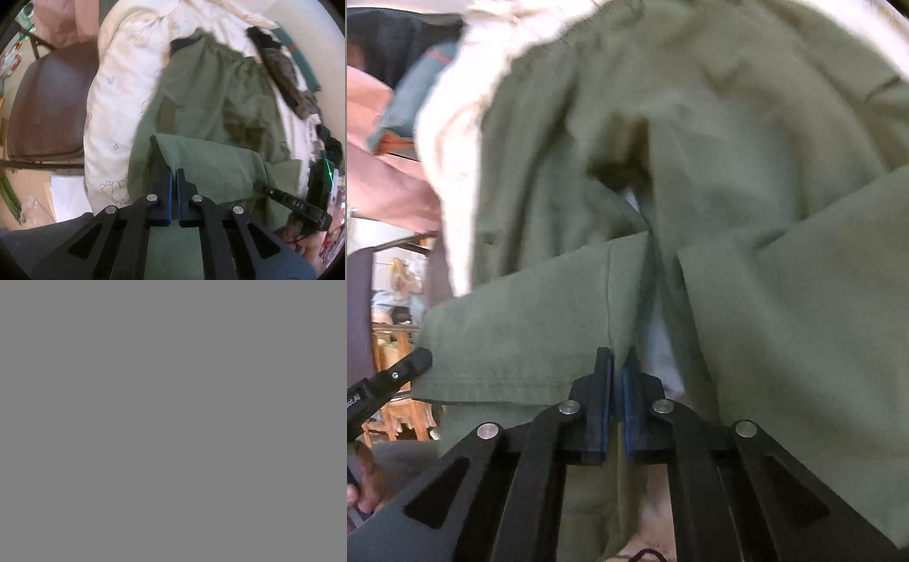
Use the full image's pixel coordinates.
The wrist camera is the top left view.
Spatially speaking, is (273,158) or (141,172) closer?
(141,172)

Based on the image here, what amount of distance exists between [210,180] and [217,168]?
0.02m

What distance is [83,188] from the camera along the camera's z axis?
422 mm

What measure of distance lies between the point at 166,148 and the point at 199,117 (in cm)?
12.8

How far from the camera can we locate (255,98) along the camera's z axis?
0.31m

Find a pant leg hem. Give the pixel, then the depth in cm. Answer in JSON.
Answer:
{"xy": [205, 164], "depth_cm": 15.6}

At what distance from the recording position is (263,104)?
1.036 ft

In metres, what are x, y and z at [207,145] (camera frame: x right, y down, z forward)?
(0.047, 0.008, 0.173)

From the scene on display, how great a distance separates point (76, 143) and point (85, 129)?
0.06m

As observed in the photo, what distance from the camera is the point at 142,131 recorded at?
0.20 m

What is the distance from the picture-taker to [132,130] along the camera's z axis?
208 mm

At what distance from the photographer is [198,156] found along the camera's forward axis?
15.5cm

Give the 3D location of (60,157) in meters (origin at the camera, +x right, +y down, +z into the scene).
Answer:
(-0.249, 0.043, 0.214)

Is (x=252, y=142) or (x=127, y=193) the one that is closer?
(x=127, y=193)

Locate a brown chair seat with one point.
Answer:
[50,103]

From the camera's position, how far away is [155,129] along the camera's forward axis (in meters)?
0.21

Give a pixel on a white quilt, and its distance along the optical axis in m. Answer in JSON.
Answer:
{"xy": [121, 90], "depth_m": 0.212}

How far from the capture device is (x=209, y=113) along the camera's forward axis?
0.25 metres

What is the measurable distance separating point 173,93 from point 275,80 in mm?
488

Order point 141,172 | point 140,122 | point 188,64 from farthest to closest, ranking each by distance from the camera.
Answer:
point 188,64 → point 140,122 → point 141,172
